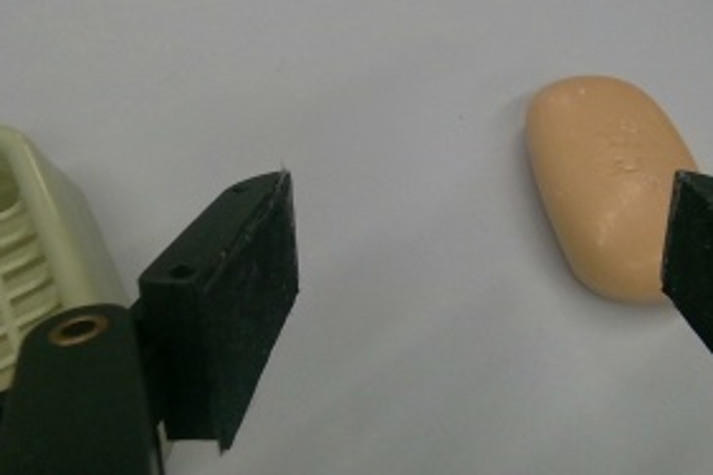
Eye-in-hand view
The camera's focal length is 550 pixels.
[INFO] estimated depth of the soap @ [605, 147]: 18.7 cm
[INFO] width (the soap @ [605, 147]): 5.5 cm
